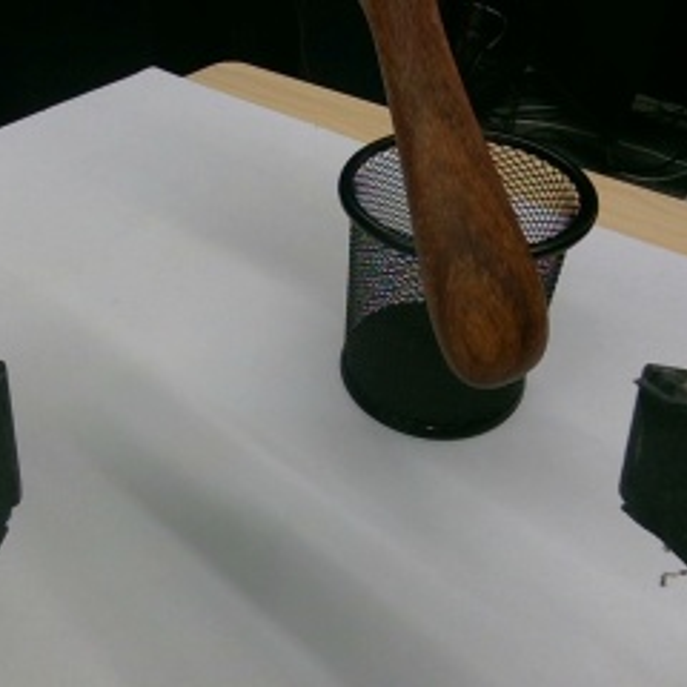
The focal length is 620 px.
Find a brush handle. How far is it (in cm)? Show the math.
Location: (485, 293)
Edges: (409, 198), (499, 178)
Size in pixels = sqrt((499 - 409)**2 + (198 - 178)**2) = 92 px
Physical size ~ 2.2 cm
Distance from the camera = focal length * physical size / size in pixels = 620 * 2.2 / 92 = 14.8 cm
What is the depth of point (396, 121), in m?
0.15
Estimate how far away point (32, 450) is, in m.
0.27
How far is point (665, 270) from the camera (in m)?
0.33
